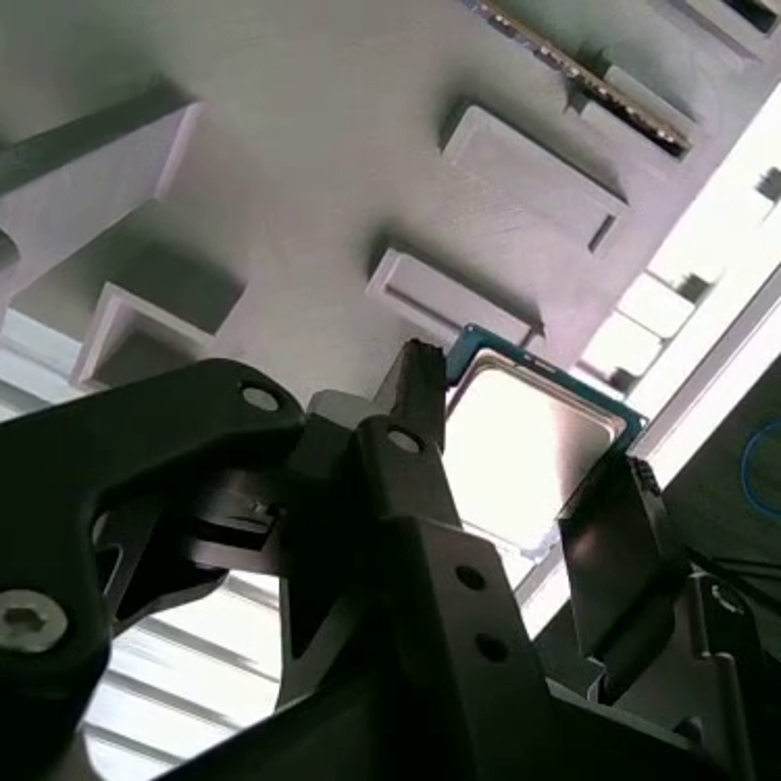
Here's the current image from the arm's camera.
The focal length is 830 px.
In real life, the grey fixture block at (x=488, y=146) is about 2 in long.
